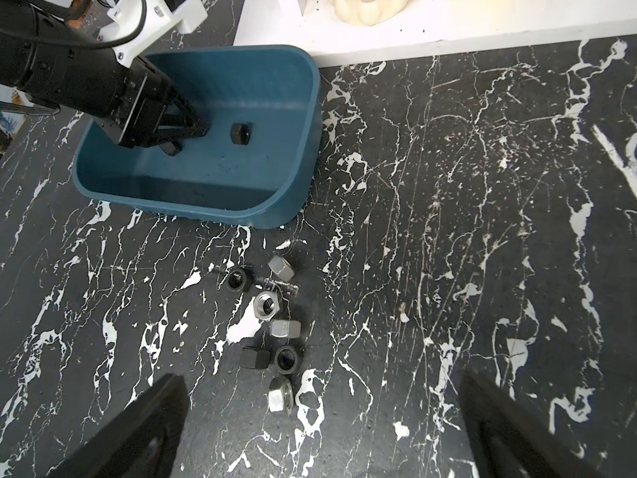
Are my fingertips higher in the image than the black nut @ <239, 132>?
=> No.
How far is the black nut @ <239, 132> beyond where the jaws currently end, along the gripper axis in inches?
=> Approx. 10.2 in.
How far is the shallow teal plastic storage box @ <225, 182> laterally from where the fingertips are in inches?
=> Left: 4.4 in.
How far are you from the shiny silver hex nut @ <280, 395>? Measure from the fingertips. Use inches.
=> Approx. 5.8 in.
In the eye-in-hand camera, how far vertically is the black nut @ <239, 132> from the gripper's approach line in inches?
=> Up: 1.1 in.
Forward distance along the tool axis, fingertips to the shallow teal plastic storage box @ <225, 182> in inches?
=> Approx. 9.5 in.
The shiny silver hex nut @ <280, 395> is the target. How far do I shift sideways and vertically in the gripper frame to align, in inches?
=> Left: 1.4 in; down: 4.7 in.
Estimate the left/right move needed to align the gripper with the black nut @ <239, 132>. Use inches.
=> Left: 3.7 in.
